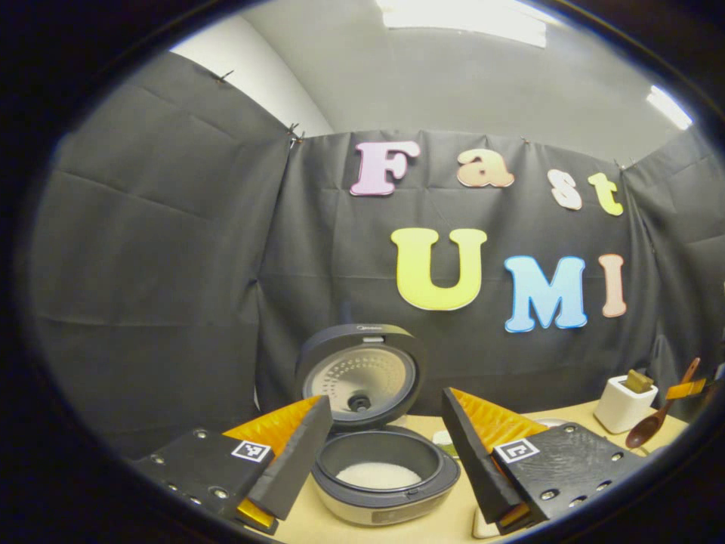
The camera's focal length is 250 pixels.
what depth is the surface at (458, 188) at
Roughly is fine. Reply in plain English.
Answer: The surface at (458, 188) is at a depth of 88 cm.
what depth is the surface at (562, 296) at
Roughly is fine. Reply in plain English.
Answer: The surface at (562, 296) is at a depth of 67 cm.
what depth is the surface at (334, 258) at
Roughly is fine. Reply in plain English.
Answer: The surface at (334, 258) is at a depth of 91 cm.
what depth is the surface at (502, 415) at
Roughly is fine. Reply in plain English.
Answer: The surface at (502, 415) is at a depth of 9 cm.
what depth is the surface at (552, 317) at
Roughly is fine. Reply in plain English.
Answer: The surface at (552, 317) is at a depth of 67 cm.
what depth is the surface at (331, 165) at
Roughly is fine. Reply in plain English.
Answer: The surface at (331, 165) is at a depth of 104 cm.
